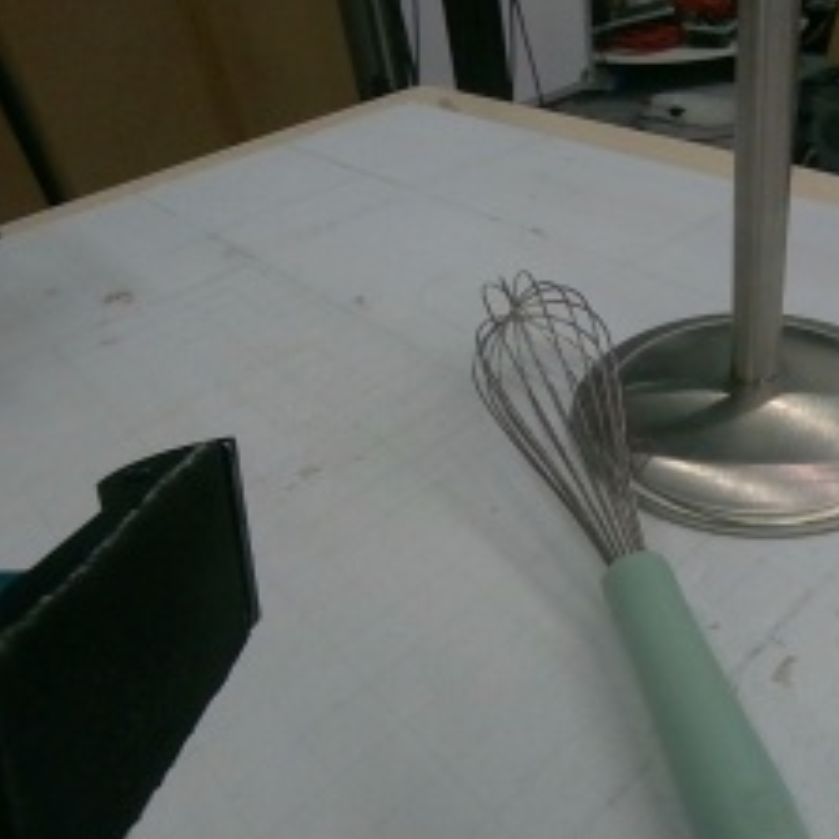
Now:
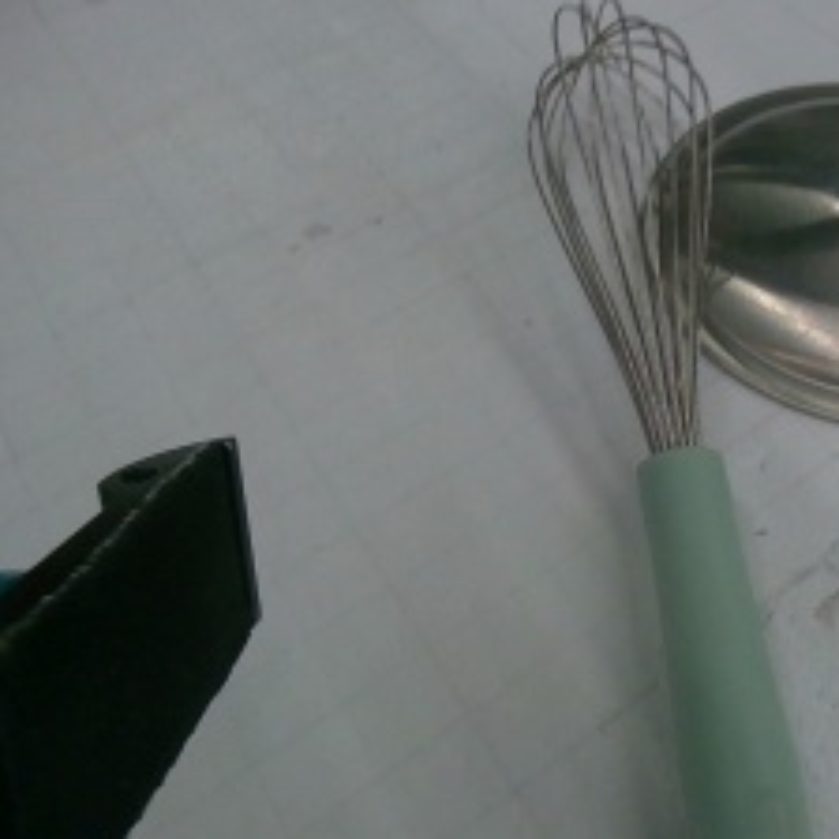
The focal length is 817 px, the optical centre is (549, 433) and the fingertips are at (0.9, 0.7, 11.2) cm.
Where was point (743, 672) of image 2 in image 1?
[718, 707]
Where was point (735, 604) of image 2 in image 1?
[701, 659]
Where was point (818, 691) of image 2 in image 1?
[791, 737]
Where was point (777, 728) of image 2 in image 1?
[756, 747]
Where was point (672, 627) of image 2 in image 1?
[653, 689]
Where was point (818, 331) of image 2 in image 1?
[724, 478]
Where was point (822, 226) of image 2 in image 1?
[710, 409]
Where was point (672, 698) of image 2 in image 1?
[667, 762]
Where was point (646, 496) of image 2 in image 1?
[611, 599]
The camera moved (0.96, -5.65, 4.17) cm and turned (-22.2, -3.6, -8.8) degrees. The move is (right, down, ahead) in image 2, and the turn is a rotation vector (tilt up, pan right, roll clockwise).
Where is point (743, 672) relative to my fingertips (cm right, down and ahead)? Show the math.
In image 1: (718, 707)
Lens distortion: small
With the camera's turn undone = (718, 707) rotated by (22.2, 3.6, 8.8) degrees = (743, 408)
Disparity in y = 408 - 672 = -264 px
Pixels from centre = 408 - 433 = -25 px
Depth = (focal length · move down - pixels from centre · move ahead) / disparity = (817 · (-5.65) - (-25) · 4.17) / (-264) = (-4616.05 - (-104.25)) / (-264) = -4511.8 / (-264) = 17.1 cm
Right of the camera = (x - centre x) · depth / focal length = (743 - 549) · 17.1 / 817 = 4.1 cm
Down from the camera = (y - centre y) · depth / focal length = (672 - 433) · 17.1 / 817 = 5.0 cm
From the fingertips = (right, down, depth) - fingertips = (4.1, 5.0, 17.1) - (0.9, 0.7, 11.2) = (3.2, 4.3, 5.9) cm
Between the fingers? no
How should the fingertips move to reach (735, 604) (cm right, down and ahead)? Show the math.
In image 1: (701, 659)
Lens distortion: small
With the camera's turn undone = (701, 659) rotated by (22.2, 3.6, 8.8) degrees = (737, 362)
Disparity in y = 362 - 604 = -242 px
Pixels from centre = 362 - 433 = -71 px
Depth = (focal length · move down - pixels from centre · move ahead) / disparity = (817 · (-5.65) - (-71) · 4.17) / (-242) = (-4616.05 - (-296.07)) / (-242) = -4319.98 / (-242) = 17.9 cm
Right of the camera = (x - centre x) · depth / focal length = (735 - 549) · 17.9 / 817 = 4.1 cm
Down from the camera = (y - centre y) · depth / focal length = (604 - 433) · 17.9 / 817 = 3.7 cm
From the fingertips = (right, down, depth) - fingertips = (4.1, 3.7, 17.9) - (0.9, 0.7, 11.2) = (3.2, 3.0, 6.7) cm
Between the fingers? no
